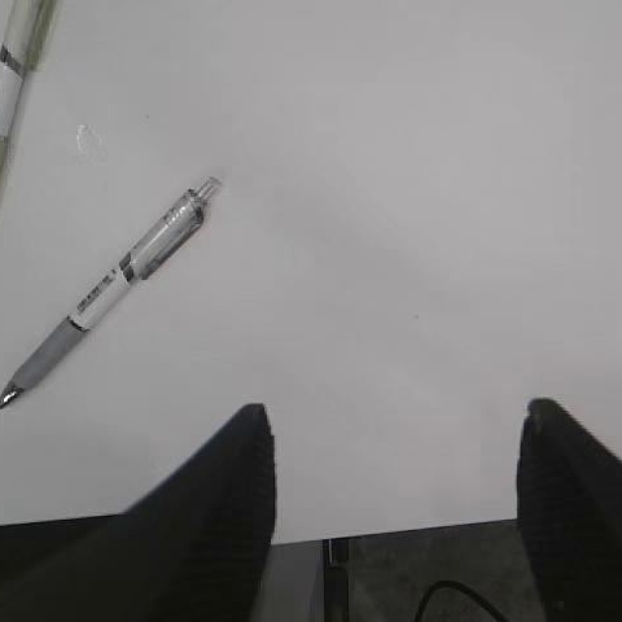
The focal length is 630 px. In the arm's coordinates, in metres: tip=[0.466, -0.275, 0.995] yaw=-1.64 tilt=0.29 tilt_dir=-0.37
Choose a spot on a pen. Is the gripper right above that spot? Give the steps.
Pen: at (183, 219)
Spot straight below the gripper: (350, 275)
Error right in the picture ≈ -0.080 m
Error up in the picture ≈ 0.030 m
Picture right, in the arm's axes = (cos(yaw), sin(yaw)) = (cos(-1.64), sin(-1.64)) = (-0.069, -0.998)
Picture up, in the arm's axes = (-sin(yaw), cos(yaw)) = (0.998, -0.069)
Move = error right · picture right + error up · picture up = -0.080 · (-0.069, -0.998) + 0.030 · (0.998, -0.069) = (0.035, 0.078) m
New position = tip + move = (0.466, -0.275) + (0.035, 0.078) = (0.501, -0.197) m
Distance to move = √(0.035² + 0.078²) = 0.085 m
Lined up (within 0.02 m)? 0.085 ≥ 0.02, so no
